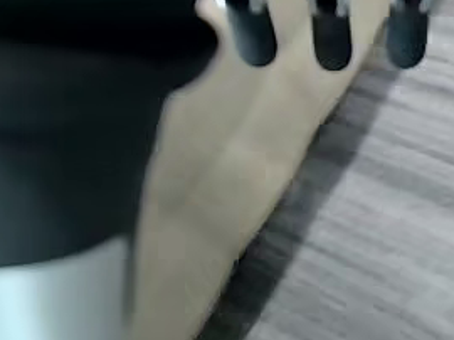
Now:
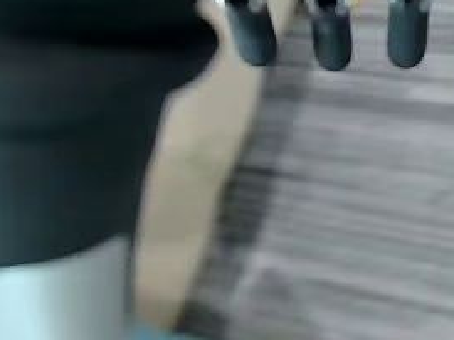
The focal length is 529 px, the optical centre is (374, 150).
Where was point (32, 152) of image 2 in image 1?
on the gripper
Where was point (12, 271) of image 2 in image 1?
on the gripper
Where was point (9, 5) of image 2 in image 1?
on the gripper
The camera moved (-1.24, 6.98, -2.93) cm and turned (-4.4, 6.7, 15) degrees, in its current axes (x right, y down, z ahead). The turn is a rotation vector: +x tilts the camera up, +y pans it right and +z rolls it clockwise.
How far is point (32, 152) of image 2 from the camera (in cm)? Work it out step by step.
Same point in image 1: it moves with the camera, so can't triangulate
Depth by eye ≈ 5.7 cm
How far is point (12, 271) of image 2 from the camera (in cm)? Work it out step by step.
Same point in image 1: it moves with the camera, so can't triangulate
Depth by eye ≈ 6.1 cm
